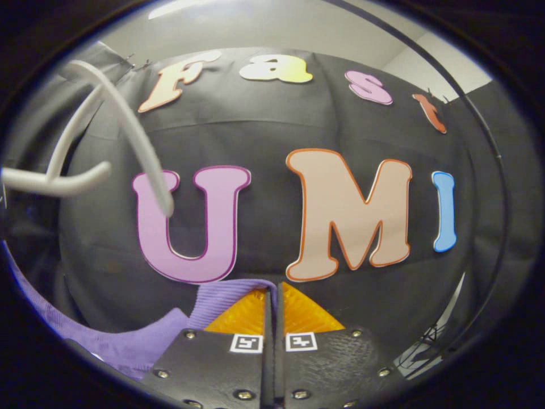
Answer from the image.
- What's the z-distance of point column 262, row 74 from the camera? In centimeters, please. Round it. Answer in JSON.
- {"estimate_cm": 43}
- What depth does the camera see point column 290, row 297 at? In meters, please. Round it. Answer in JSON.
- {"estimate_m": 0.11}
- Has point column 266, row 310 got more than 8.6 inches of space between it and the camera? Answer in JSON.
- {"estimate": false}
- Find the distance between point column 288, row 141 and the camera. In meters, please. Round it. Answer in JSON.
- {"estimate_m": 0.37}
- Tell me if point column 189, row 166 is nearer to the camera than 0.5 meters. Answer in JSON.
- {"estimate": true}
